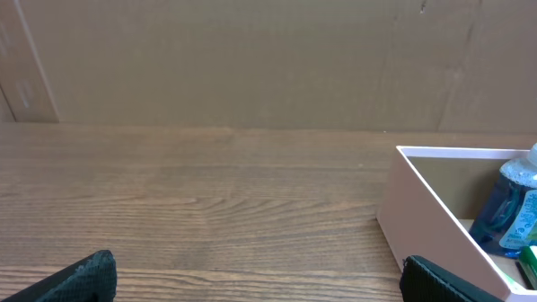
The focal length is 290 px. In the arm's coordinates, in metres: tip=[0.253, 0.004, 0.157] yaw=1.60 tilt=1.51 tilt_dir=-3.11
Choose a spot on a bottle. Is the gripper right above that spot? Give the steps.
Bottle: pixel (508, 228)
Spot straight below the gripper: below the picture
Gap right in the picture ≈ 0.259 m
Gap up in the picture ≈ 0.161 m
Picture right, in the arm's axes = (cos(yaw), sin(yaw)) = (cos(1.60), sin(1.60)) = (-0.029, 1.000)
Picture up, in the arm's axes = (-sin(yaw), cos(yaw)) = (-1.000, -0.029)
Move = gap right × picture right + gap up × picture up = 0.259 × (-0.029, 1.000) + 0.161 × (-1.000, -0.029) = (-0.169, 0.254) m
Goal = tip + move = (0.253, 0.004) + (-0.169, 0.254) = (0.084, 0.258) m
Length of the move = √((-0.169)² + 0.254²) = 0.305 m
Lined up (within 0.02 m)? 0.305 ≥ 0.02, so no
